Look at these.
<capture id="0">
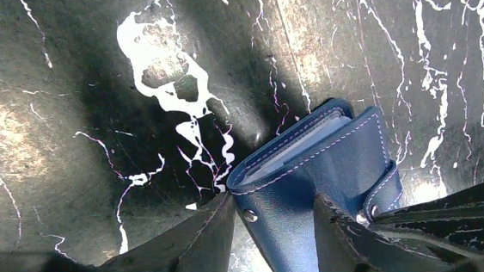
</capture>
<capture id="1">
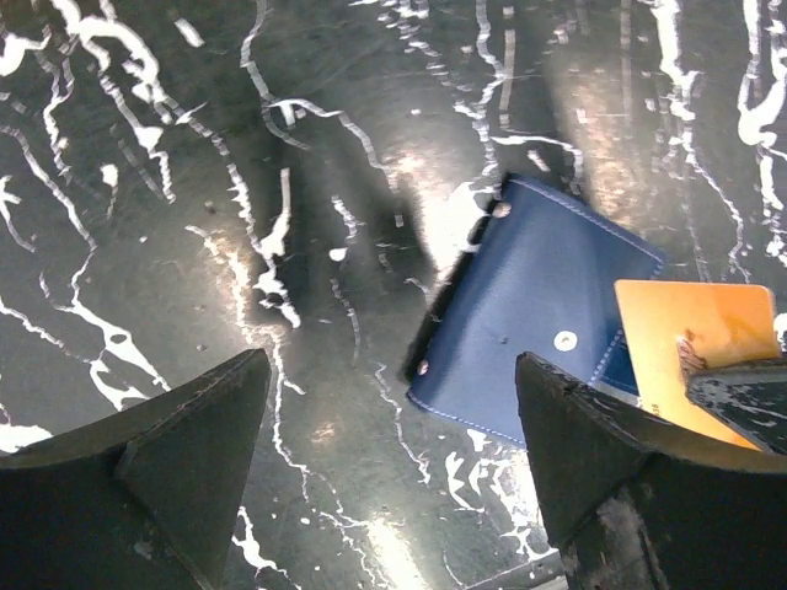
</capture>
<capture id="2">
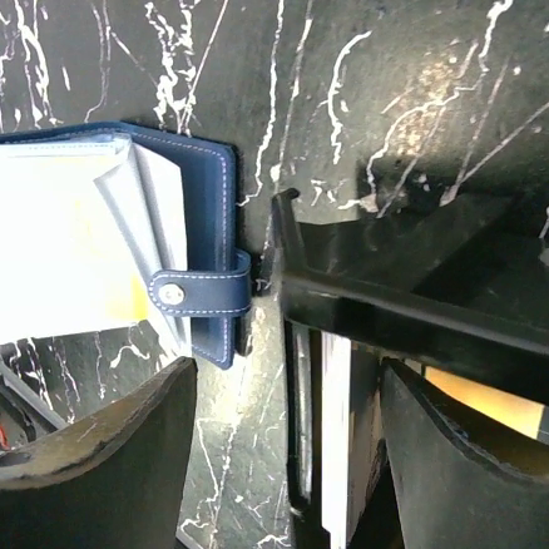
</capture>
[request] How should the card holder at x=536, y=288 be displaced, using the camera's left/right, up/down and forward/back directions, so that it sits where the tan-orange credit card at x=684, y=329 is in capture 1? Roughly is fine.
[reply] 4 cm to the right, 1 cm down and 3 cm back
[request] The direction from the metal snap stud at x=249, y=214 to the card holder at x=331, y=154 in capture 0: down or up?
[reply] up
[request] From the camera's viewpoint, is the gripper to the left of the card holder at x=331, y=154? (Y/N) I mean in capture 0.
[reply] Y
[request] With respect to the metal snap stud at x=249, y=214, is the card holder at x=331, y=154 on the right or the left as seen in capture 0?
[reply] right
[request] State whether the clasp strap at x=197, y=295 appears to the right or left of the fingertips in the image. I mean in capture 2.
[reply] left
